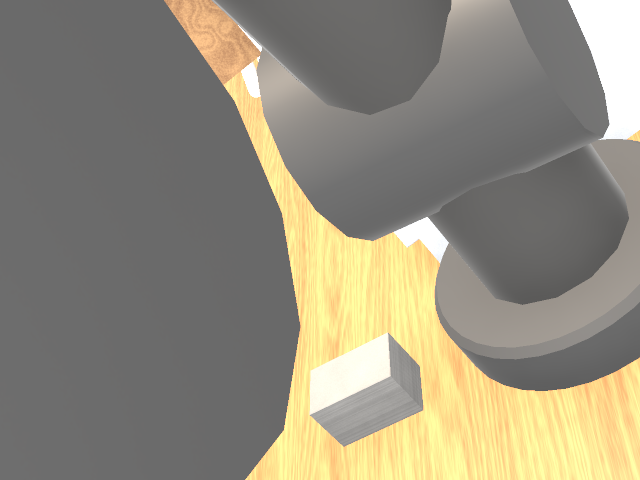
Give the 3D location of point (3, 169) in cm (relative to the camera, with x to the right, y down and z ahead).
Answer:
(-4.5, -1.0, 15.4)

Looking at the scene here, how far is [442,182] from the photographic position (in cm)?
46.8

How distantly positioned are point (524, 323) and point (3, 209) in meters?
0.40

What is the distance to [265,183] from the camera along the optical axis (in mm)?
215

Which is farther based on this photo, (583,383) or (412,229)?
(412,229)

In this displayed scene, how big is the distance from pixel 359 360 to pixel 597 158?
0.542ft

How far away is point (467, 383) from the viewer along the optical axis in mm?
571

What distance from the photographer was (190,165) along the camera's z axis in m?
0.20

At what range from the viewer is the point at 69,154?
16.8 centimetres

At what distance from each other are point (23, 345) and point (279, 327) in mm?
63

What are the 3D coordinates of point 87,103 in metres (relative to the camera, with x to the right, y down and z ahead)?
(-0.038, -0.022, 0.176)

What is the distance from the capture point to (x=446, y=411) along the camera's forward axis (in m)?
0.57

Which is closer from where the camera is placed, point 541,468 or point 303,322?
point 541,468

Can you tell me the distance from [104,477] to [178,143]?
68 millimetres

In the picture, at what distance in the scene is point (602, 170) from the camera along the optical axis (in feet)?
1.70

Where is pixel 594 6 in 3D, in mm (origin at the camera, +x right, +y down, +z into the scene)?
(145, -124, 577)

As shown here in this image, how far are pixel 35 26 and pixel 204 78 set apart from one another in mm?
44

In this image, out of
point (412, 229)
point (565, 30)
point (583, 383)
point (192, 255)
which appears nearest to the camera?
point (192, 255)

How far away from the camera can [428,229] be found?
0.63 m

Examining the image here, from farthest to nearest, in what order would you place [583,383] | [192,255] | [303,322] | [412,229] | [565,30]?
[303,322] > [412,229] > [583,383] > [565,30] > [192,255]

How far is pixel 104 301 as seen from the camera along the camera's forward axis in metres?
0.16

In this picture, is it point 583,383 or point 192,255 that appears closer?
point 192,255

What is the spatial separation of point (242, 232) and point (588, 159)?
0.34m
